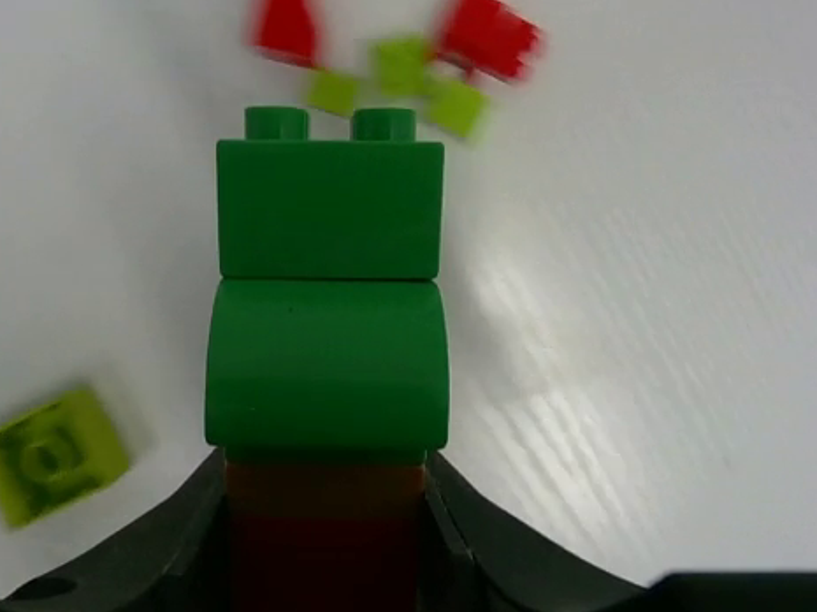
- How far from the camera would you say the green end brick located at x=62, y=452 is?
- That's 218 mm.
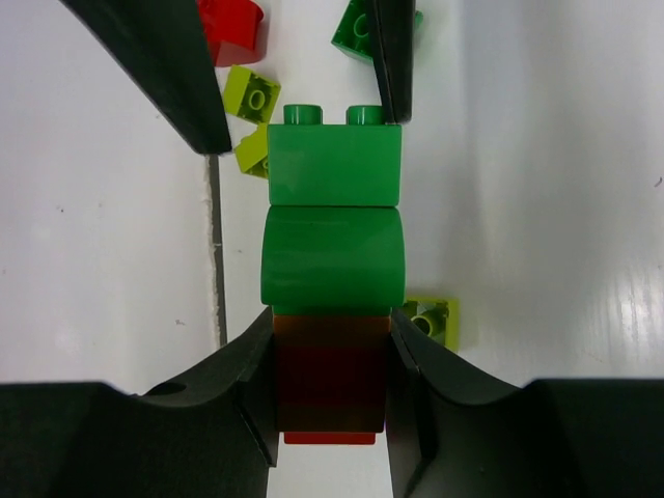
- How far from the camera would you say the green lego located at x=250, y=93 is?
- That's 274 mm.
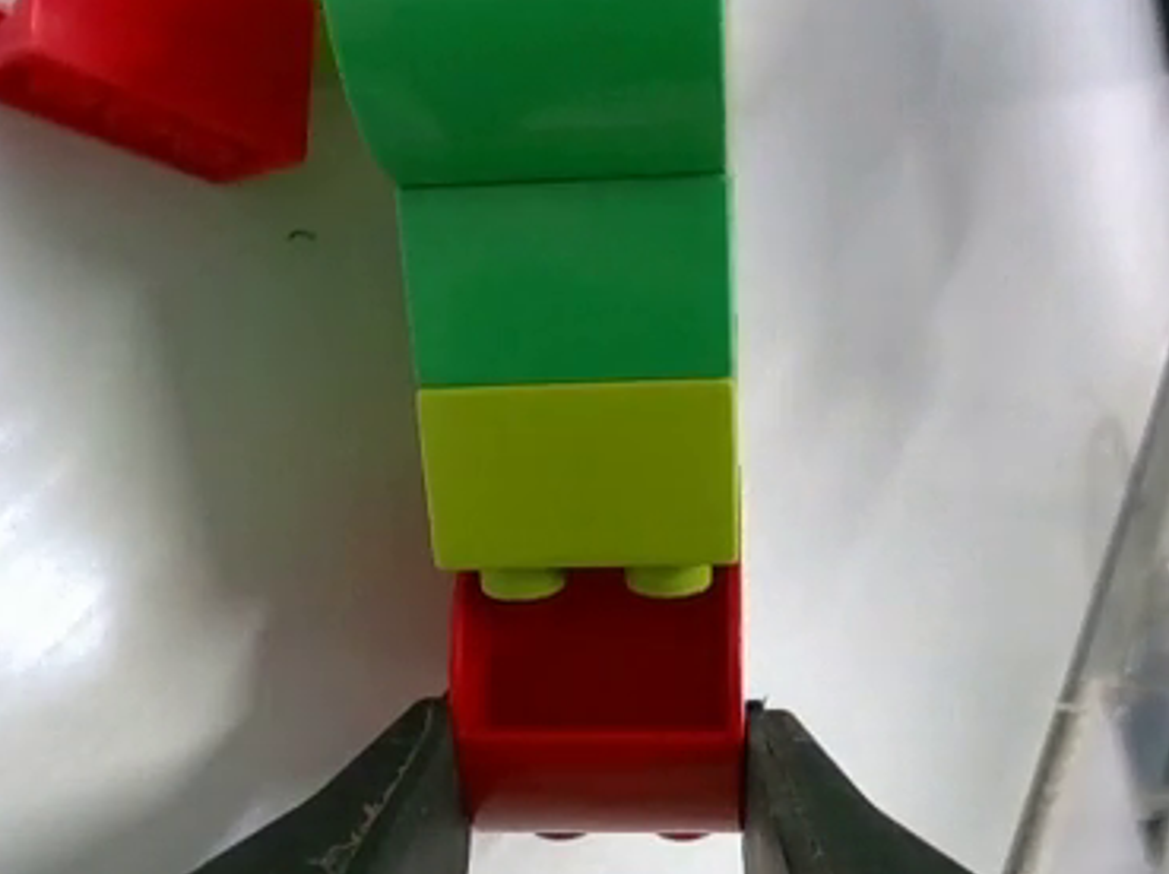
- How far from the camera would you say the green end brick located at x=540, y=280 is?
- That's 123 mm.
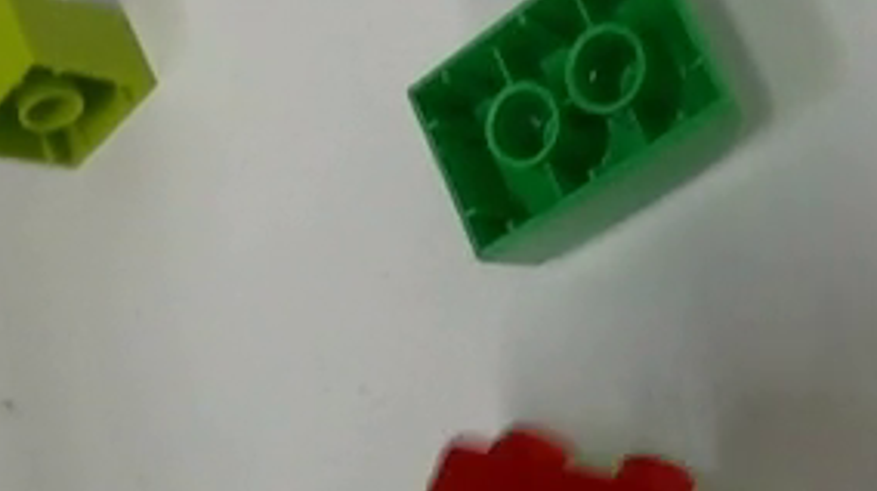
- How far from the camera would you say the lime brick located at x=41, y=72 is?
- That's 244 mm.
